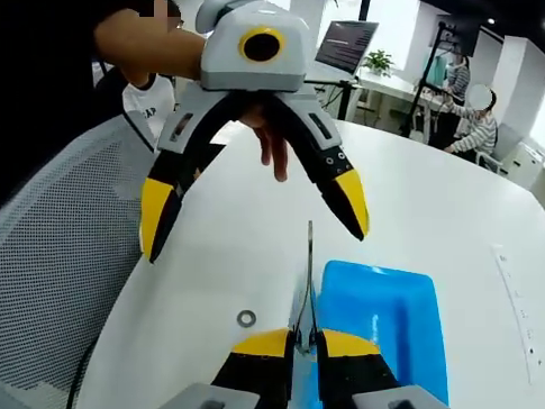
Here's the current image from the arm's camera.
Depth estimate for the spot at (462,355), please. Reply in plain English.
From the viewpoint of this photo, the spot at (462,355) is 17.0cm away.
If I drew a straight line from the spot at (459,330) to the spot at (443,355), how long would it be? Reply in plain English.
The distance of the spot at (459,330) from the spot at (443,355) is about 10.7cm.
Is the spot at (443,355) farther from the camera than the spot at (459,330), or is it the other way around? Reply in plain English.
Of the spot at (443,355) and the spot at (459,330), the one farther from the camera is the spot at (459,330).
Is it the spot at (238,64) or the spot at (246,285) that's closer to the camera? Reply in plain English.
In the depth comparison of the spot at (238,64) and the spot at (246,285), the closer one is the spot at (238,64).
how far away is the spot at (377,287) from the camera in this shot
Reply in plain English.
The camera is separated from the spot at (377,287) by 22.6cm.
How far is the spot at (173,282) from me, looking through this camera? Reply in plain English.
In camera coordinates, the spot at (173,282) has a depth of 24.8cm.
